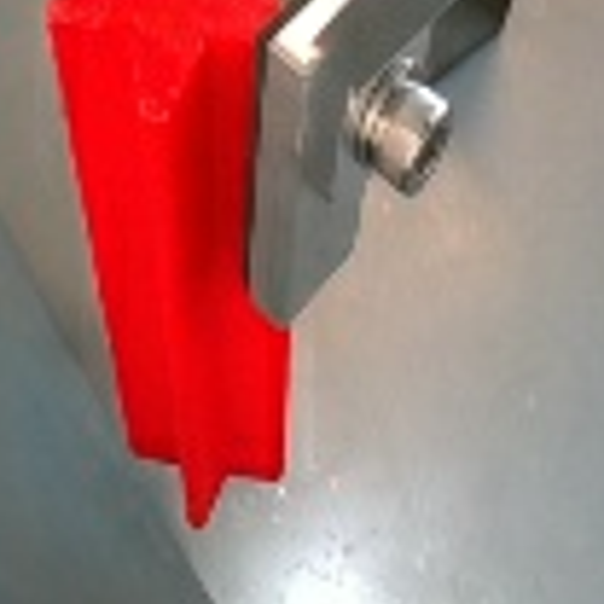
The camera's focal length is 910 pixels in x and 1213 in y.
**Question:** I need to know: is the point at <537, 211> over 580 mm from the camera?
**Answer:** No

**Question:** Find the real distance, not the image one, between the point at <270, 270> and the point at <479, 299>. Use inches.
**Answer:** I get 9.4 in.

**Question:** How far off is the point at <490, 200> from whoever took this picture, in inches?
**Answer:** The point at <490, 200> sits about 14.9 in away.

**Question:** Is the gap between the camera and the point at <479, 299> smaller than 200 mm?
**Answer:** No

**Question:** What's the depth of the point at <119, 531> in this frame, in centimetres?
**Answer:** It's 27.1 cm away.

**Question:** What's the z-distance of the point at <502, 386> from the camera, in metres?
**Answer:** It's about 0.344 m away.

